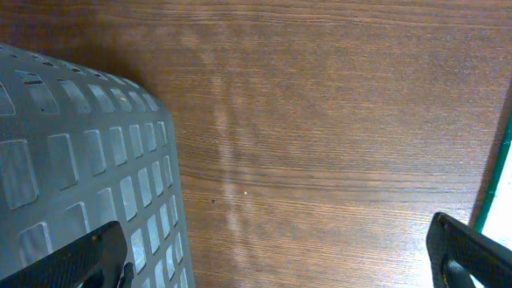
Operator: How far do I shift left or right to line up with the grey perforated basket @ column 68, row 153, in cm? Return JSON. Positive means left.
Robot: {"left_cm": 10.0}
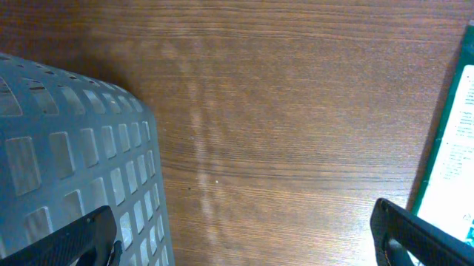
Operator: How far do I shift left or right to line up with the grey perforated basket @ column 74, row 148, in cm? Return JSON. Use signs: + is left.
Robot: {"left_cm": 10.0}
